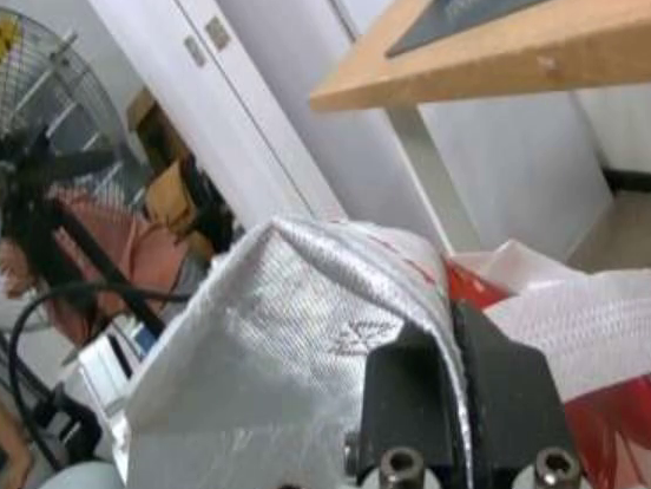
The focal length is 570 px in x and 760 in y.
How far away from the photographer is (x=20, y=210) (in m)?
1.33

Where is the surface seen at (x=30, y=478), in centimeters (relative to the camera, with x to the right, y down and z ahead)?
(-91.9, 55.7, 186.8)

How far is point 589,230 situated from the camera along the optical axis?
4.920 feet

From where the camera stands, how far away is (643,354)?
0.16 m

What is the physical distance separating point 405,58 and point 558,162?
1087mm

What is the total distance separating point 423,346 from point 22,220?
54.94 inches

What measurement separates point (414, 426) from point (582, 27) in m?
0.21

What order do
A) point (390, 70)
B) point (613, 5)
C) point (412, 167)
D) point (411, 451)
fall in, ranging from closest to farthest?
point (411, 451), point (613, 5), point (390, 70), point (412, 167)

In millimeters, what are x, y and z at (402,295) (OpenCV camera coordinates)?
(17, 9, 125)

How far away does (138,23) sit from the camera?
4.030 ft

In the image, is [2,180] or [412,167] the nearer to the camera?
[412,167]

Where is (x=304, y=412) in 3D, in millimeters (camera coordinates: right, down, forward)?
(-6, 38, 171)

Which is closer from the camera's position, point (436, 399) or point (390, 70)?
point (436, 399)

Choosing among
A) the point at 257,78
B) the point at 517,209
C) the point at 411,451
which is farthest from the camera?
the point at 517,209

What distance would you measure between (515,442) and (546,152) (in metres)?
1.49

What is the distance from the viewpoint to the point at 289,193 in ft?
3.94

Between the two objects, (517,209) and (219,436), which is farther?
(517,209)

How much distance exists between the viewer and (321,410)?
170 millimetres

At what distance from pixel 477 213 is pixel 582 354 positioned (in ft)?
4.27

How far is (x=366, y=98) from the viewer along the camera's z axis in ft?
2.01

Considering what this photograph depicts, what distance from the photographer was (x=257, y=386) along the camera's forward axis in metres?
0.17

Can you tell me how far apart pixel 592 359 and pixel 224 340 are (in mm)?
107

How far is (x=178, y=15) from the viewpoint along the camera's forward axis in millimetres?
1114
